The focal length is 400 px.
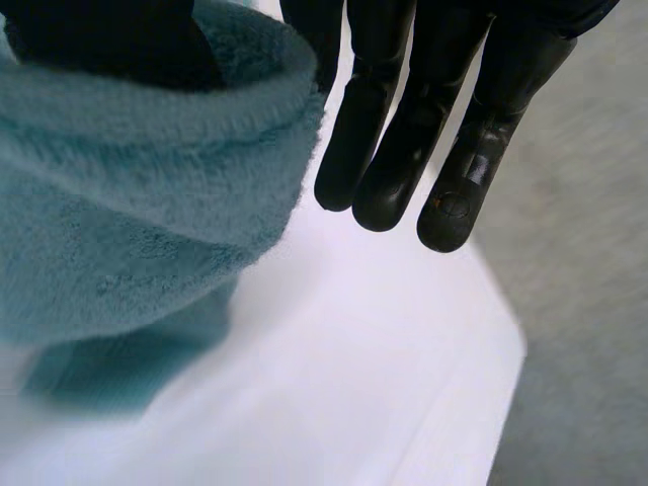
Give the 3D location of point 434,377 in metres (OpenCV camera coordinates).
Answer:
(0.154, 0.185, 0.535)

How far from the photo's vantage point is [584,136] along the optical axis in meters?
0.599

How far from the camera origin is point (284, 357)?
394 mm

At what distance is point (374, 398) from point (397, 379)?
0.171 ft

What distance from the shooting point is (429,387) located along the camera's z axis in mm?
517

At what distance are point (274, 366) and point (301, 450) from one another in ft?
0.258

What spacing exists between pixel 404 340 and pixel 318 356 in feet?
0.508

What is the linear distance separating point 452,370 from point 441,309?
0.297ft

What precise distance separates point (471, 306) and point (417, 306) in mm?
144

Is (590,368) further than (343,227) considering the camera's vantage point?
Yes

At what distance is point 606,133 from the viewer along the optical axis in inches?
23.00

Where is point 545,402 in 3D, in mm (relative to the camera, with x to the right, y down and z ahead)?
(423, 307, 744)

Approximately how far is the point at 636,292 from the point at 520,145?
292 mm

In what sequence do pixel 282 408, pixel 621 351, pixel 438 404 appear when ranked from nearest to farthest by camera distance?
pixel 282 408 → pixel 438 404 → pixel 621 351

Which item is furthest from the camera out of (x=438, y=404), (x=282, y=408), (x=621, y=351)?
(x=621, y=351)

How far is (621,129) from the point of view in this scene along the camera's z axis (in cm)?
57.5

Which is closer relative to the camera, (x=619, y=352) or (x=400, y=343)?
(x=400, y=343)

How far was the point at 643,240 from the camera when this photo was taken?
23.55 inches

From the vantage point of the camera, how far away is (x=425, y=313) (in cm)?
58.2

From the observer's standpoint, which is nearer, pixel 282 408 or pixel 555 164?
pixel 282 408

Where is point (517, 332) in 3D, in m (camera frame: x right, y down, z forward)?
(0.368, 0.173, 0.739)

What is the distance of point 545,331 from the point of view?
0.711 meters

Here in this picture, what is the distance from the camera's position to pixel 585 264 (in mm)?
648
